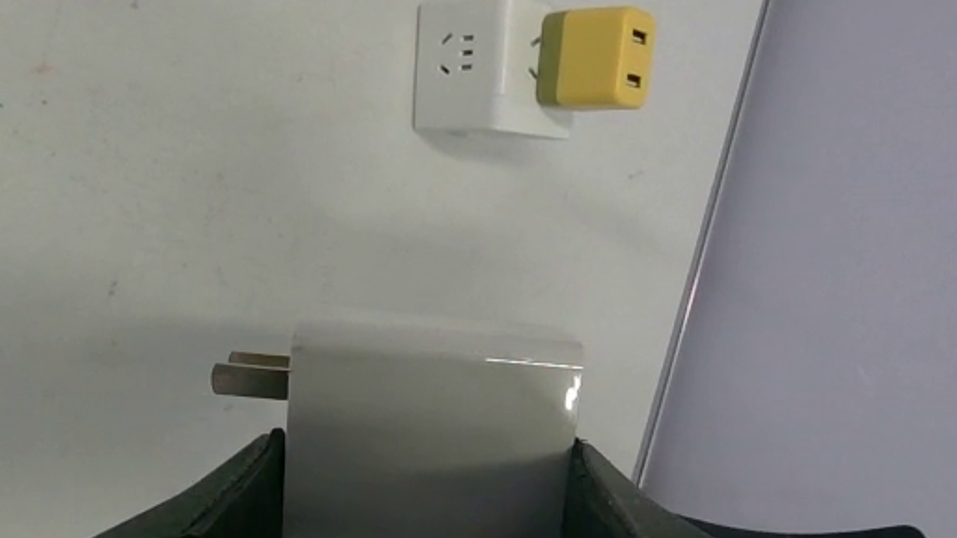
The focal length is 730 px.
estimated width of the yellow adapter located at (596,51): 49mm
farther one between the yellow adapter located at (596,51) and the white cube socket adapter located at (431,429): The yellow adapter
